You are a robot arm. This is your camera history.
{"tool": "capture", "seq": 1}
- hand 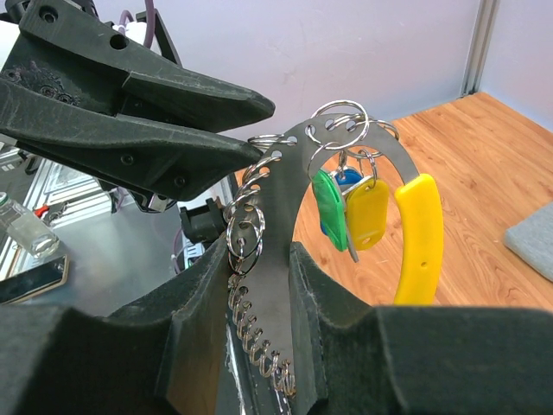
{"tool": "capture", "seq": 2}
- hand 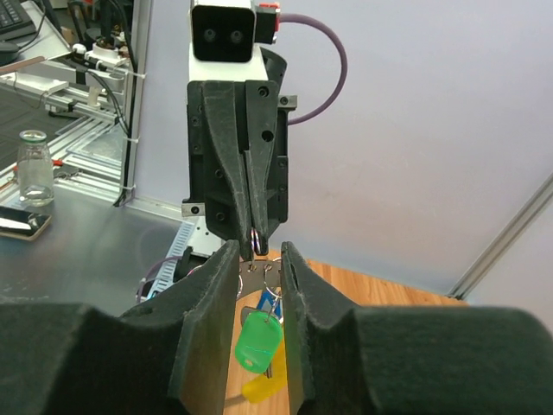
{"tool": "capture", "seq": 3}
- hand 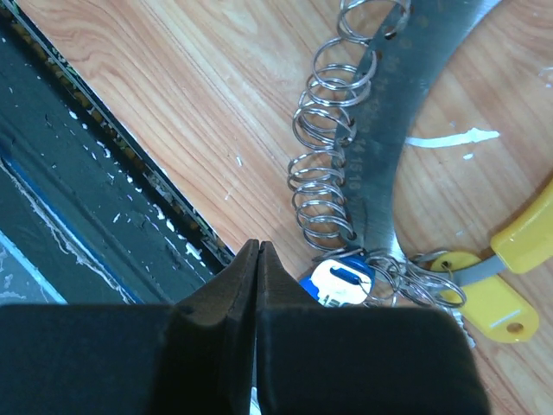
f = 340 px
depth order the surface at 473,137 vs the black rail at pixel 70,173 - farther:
The black rail at pixel 70,173
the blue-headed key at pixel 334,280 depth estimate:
14.9 centimetres
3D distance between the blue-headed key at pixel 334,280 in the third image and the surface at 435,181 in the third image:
5.9 centimetres
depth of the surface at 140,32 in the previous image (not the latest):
68.5 centimetres
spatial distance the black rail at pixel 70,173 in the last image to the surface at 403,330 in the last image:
21.0 centimetres
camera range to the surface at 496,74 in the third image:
11.2 centimetres
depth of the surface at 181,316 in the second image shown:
7.0 centimetres
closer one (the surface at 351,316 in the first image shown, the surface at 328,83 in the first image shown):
The surface at 351,316 in the first image shown
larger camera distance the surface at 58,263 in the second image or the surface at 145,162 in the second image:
The surface at 145,162 in the second image
